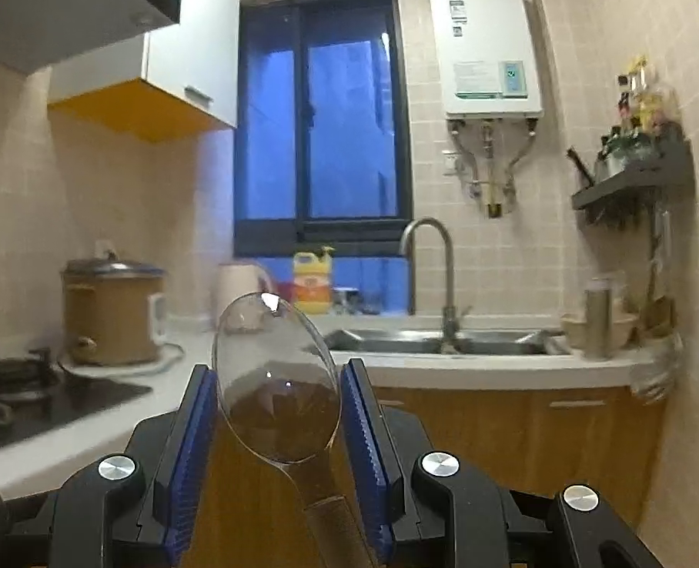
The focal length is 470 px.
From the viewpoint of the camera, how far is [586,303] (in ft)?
3.400

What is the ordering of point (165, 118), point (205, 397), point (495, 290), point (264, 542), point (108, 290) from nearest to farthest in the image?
point (205, 397) < point (108, 290) < point (264, 542) < point (165, 118) < point (495, 290)

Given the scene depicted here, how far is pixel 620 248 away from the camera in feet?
4.210

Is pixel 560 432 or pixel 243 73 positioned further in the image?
pixel 243 73

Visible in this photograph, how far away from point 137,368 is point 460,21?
1.467 m

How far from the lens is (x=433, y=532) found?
7.1 cm

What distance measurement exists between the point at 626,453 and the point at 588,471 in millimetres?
107

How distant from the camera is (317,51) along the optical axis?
176.2cm

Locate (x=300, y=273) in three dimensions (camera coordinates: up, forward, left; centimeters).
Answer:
(3.8, 175.4, 18.1)

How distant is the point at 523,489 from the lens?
104.6 centimetres

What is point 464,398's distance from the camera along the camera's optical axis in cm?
106.6

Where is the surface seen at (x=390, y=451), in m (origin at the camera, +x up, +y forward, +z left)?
(-0.032, 0.088, -0.009)

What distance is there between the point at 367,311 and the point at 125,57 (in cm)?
116.6

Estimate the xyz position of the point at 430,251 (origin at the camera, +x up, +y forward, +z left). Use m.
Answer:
(0.112, 1.638, -0.284)

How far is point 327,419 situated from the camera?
10.7 centimetres

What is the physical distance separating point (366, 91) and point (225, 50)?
583 mm

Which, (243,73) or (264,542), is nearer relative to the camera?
(264,542)

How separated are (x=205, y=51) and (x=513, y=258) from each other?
1.206m

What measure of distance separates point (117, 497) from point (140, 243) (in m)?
1.600

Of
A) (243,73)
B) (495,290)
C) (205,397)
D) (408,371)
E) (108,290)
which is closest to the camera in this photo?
(205,397)

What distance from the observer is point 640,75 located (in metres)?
0.948

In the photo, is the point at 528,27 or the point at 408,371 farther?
the point at 528,27

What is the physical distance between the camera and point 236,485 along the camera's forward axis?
1009 millimetres
